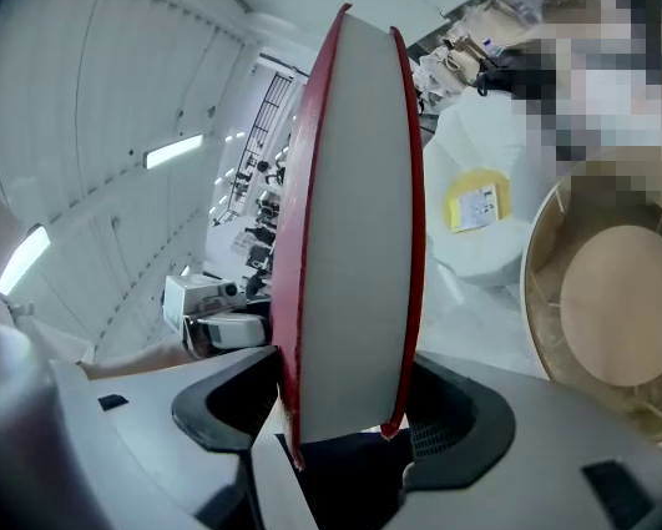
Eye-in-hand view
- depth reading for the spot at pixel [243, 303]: 25.8 centimetres
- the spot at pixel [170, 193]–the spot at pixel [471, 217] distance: 397.7 centimetres
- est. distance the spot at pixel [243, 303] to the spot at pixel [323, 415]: 22.7 centimetres
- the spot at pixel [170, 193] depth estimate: 255.5 centimetres
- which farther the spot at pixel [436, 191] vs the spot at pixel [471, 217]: the spot at pixel [436, 191]
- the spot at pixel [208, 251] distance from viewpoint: 497.9 centimetres
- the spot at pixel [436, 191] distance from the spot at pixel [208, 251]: 578.7 centimetres
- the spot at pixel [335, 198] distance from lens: 6.6 centimetres
